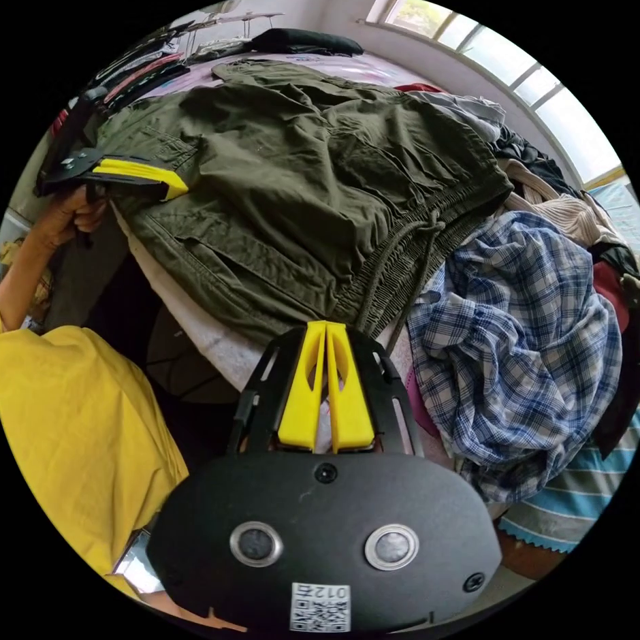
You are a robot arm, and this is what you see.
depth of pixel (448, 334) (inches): 7.0
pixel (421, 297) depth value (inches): 7.8
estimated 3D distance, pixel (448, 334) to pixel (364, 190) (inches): 7.9
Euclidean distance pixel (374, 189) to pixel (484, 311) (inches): 7.6
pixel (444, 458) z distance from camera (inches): 7.7
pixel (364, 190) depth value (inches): 8.2
